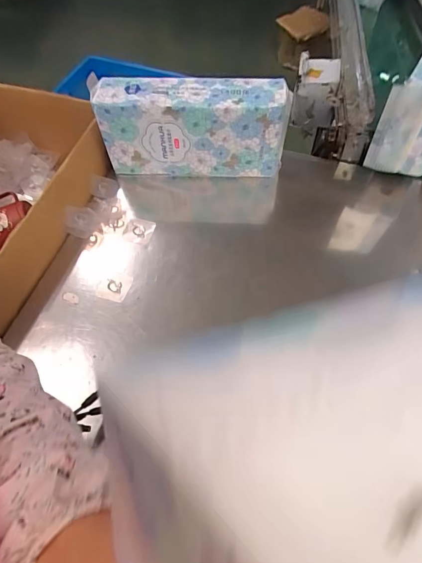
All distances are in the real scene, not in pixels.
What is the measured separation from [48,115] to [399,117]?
2.178 ft

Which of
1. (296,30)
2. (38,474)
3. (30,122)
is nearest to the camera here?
(38,474)

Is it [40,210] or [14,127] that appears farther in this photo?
[14,127]

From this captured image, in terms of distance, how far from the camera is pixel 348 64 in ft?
3.076

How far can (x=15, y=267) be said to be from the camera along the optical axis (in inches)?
29.05

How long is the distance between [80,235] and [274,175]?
1.321 feet

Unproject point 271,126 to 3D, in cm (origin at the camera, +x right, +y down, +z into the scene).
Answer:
(11.0, -28.0, 68.5)

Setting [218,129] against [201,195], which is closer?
[218,129]

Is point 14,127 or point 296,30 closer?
point 14,127

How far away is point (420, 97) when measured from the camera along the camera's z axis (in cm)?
59.6

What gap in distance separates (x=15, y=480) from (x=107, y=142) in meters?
0.626

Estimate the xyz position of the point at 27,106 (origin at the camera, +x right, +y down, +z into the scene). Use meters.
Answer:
(-0.367, -0.349, 0.767)

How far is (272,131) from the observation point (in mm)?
693

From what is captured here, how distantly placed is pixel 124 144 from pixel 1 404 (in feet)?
1.847

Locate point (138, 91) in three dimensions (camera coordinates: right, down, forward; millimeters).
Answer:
(-125, -330, 665)

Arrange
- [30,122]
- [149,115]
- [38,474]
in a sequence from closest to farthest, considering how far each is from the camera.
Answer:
[38,474]
[149,115]
[30,122]

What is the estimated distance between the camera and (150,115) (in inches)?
26.07

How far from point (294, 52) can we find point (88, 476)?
91.56 inches

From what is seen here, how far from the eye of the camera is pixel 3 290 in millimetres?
753

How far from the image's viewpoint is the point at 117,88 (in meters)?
0.661

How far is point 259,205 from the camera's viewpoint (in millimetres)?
849

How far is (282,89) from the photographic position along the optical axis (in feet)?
2.201

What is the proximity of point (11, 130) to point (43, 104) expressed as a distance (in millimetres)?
133
